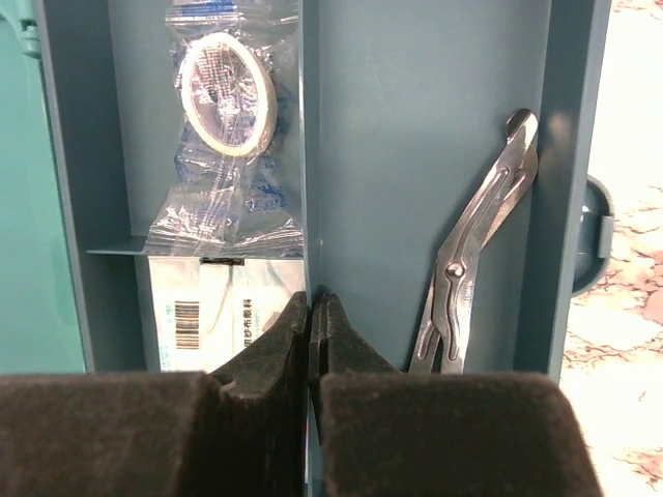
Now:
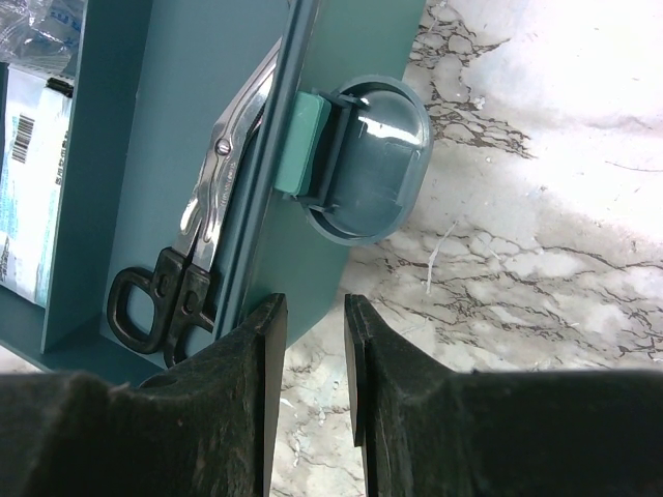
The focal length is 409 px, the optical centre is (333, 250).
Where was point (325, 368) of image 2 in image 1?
hidden
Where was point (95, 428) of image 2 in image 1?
on the gripper
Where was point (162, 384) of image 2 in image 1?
on the gripper
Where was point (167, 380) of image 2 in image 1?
on the gripper
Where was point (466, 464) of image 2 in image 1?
on the gripper
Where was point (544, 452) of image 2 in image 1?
on the gripper
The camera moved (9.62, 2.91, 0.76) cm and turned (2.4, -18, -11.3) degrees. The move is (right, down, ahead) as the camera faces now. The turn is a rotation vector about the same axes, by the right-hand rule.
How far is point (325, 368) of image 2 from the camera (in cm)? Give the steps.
Same point in image 1: hidden, so can't triangulate
Depth by eye ≈ 25.6 cm
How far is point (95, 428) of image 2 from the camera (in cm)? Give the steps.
Same point in image 1: it moves with the camera, so can't triangulate
Depth by eye ≈ 3.5 cm
